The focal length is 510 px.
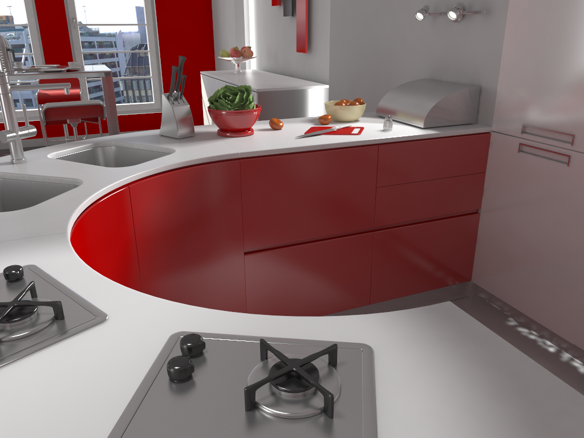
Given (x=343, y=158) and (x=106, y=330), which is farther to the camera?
(x=343, y=158)

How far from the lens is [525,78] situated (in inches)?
82.6

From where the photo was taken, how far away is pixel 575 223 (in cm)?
198

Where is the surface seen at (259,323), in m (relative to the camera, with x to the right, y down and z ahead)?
(-0.05, 0.16, 0.79)

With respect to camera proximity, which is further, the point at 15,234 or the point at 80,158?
the point at 80,158

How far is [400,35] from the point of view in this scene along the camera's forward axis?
9.31 ft

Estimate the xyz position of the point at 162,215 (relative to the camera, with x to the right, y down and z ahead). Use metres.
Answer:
(-0.45, -0.01, 1.74)

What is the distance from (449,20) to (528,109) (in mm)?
663

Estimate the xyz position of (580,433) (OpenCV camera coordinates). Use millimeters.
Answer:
(328, 243, 575)

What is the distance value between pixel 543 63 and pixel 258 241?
1334 millimetres

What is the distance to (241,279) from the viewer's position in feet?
6.73

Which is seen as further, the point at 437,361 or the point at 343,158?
the point at 343,158

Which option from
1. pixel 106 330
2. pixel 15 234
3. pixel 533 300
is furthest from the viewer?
pixel 533 300

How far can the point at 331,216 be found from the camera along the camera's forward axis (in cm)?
212

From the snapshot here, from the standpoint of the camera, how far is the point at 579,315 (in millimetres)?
2021

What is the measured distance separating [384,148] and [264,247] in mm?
649

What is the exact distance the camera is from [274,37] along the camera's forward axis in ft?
16.8

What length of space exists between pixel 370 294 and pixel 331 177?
0.63 meters

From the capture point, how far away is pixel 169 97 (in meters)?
2.08

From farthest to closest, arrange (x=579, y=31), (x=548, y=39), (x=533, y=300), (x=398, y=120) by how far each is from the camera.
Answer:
(x=398, y=120)
(x=533, y=300)
(x=548, y=39)
(x=579, y=31)

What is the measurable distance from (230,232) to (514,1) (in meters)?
1.51

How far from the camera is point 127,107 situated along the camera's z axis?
21.0ft

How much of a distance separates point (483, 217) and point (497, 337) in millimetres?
1806
